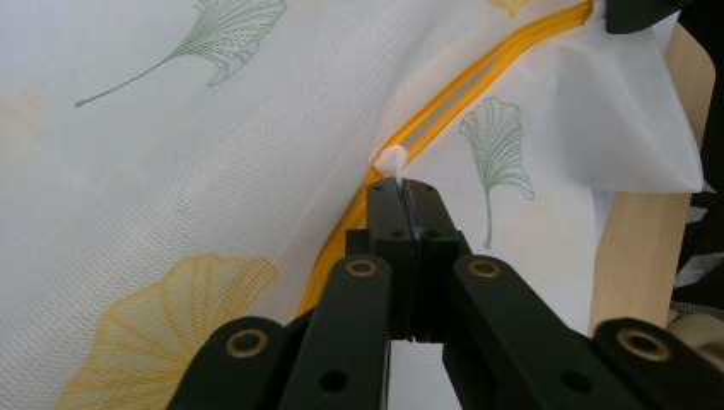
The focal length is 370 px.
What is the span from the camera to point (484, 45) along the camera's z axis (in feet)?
0.567

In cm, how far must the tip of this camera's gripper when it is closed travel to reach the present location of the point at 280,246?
4.2

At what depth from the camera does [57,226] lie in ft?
0.343

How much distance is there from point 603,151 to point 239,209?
6.93 inches

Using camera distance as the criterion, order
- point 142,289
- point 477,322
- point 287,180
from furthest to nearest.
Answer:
point 287,180
point 142,289
point 477,322

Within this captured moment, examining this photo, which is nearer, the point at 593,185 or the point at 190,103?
the point at 190,103

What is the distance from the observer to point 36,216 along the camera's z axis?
0.339 feet

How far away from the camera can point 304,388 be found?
1.91 inches

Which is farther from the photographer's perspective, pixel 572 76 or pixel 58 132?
pixel 572 76

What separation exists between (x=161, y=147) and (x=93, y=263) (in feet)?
0.132

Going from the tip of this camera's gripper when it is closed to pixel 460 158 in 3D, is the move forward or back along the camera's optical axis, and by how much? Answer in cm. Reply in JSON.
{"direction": "forward", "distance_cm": 5.0}

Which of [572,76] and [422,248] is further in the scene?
[572,76]

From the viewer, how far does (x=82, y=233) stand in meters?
0.106

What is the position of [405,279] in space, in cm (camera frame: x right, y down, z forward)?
(1.0, 1.6, 8.2)

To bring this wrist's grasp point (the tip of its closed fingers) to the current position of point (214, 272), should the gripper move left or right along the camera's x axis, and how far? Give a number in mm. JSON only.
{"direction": "left", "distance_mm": 56}

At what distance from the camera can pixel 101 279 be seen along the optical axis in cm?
10.5

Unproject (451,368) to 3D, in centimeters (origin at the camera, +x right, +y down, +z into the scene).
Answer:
(1.8, 3.3, 7.6)

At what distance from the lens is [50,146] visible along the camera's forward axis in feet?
0.358

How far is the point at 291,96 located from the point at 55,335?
0.103 meters

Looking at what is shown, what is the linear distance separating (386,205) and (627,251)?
196 millimetres

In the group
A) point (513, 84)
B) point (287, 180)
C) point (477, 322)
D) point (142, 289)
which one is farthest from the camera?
point (513, 84)

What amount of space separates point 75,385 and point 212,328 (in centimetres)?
3.5

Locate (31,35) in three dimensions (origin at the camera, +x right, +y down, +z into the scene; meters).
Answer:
(-0.103, -0.053, 0.115)

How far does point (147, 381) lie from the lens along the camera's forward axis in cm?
10.3

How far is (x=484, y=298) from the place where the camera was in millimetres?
63

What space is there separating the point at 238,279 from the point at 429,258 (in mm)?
67

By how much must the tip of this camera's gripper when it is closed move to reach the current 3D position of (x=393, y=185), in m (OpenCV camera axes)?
(0.000, -0.008, 0.001)
